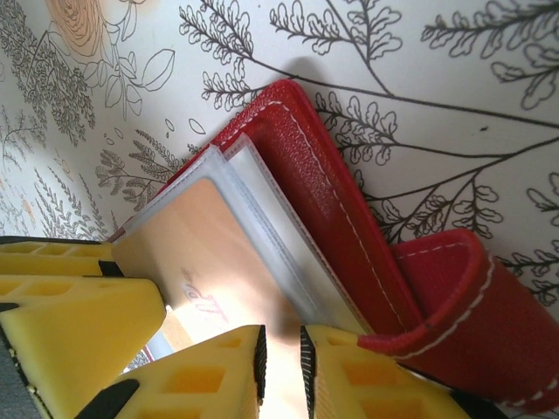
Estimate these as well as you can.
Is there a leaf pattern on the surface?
Yes, the white surface is printed with leafy branches.
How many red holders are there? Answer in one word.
One
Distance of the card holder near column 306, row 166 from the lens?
0.074 meters
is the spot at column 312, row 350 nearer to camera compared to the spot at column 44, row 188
Yes
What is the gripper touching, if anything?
The yellow gripper appears to be touching the red holder with clear plastic sleeves.
